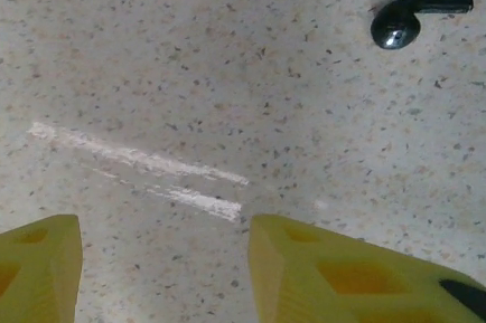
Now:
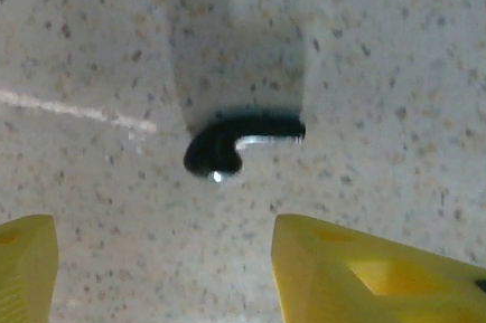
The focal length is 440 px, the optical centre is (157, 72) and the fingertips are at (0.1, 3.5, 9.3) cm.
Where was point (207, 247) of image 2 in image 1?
[376, 124]
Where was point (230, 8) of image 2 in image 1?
out of view
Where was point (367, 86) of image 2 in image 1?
out of view
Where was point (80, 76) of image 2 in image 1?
out of view
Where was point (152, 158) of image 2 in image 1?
[340, 35]
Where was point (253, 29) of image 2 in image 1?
out of view
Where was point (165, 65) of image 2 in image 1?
out of view
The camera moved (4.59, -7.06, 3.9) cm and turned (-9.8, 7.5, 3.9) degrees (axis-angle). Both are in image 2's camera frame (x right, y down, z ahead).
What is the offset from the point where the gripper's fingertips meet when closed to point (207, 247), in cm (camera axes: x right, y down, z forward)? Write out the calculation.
In image 1: (376, 124)
Lens distortion: small
Corrected for the turn = (376, 124) rotated by (9.8, -7.5, -3.9) degrees = (308, 35)
Shift in y = 35 - 247 = -212 px
Pixels from centre = 35 - 72 = -37 px
Depth = (focal length × move down - pixels from centre × move ahead) / shift = (440 × (-7.06) - (-37) × 3.9) / (-212) = (-3106.4 - (-144.3)) / (-212) = -2962.1 / (-212) = 14.0 cm
Right of the camera = (x - centre x) × depth / focal length = (207 - 157) × 14.0 / 440 = 1.6 cm
Down from the camera = (y - centre y) × depth / focal length = (247 - 72) × 14.0 / 440 = 5.6 cm
From the fingertips = (right, down, depth) - fingertips = (1.6, 5.6, 14.0) - (0.1, 3.5, 9.3) = (1.5, 2.1, 4.7) cm
Between the fingers? no
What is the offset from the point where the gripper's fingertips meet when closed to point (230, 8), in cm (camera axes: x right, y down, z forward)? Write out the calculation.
In image 1: out of view, so can't triangulate
Estimated depth ≈ 10.6 cm
Right of the camera = (x - centre x) × depth / focal length = (230 - 157) × 10.6 / 440 = 1.8 cm
Down from the camera = (y - centre y) × depth / focal length = (8 - 72) × 10.6 / 440 = -1.5 cm
From the fingertips = (right, down, depth) - fingertips = (1.8, -1.5, 10.6) - (0.1, 3.5, 9.3) = (1.7, -5.0, 1.3) cm
Between the fingers? no
